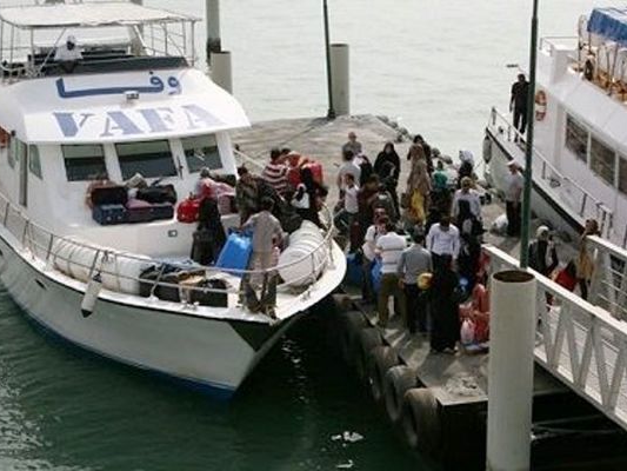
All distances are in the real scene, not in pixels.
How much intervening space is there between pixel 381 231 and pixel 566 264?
8.27 feet

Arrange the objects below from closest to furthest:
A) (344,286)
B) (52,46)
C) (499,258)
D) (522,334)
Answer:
(522,334), (499,258), (344,286), (52,46)

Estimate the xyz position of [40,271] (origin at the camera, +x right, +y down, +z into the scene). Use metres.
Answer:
(-3.40, 0.45, 16.10)

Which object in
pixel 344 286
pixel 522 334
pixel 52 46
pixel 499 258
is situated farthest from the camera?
pixel 52 46

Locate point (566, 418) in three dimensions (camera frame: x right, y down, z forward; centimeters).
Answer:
(257, 186, 1311)

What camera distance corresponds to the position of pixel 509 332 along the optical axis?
11619 millimetres

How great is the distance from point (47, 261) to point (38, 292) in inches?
35.0

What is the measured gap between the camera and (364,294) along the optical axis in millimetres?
15839

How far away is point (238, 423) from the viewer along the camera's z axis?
14835 millimetres

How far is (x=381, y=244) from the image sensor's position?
568 inches

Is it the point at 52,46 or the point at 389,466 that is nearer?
the point at 389,466

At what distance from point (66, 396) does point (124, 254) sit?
2040 millimetres

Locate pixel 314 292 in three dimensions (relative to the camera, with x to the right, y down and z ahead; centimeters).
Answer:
(1, 65, 1478)

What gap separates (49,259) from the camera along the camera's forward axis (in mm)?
16135

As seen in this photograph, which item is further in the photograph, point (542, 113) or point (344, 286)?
point (542, 113)

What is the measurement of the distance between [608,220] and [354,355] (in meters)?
3.92

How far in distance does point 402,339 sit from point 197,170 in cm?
438

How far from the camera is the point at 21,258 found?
1683 centimetres

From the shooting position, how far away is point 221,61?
28251 millimetres

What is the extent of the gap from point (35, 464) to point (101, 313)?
7.07 feet

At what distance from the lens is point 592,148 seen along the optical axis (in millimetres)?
17768

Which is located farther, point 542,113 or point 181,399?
point 542,113

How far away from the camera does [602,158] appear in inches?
683
